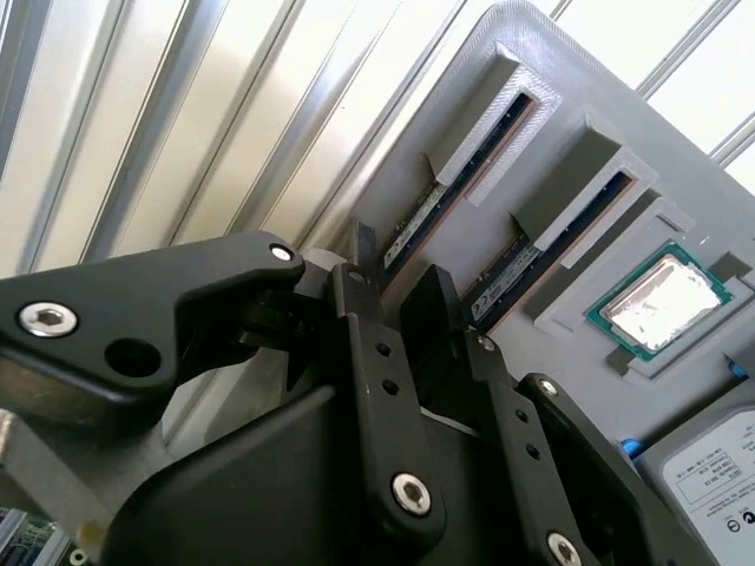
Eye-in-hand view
[request] Please report the distance between the lens and the square silver processor chip. (in meters) Leave out the unit.
[reply] 0.157
[request] Confirm or deny: the square silver processor chip is wider than 0.05 meters. (yes/no)
[reply] No.
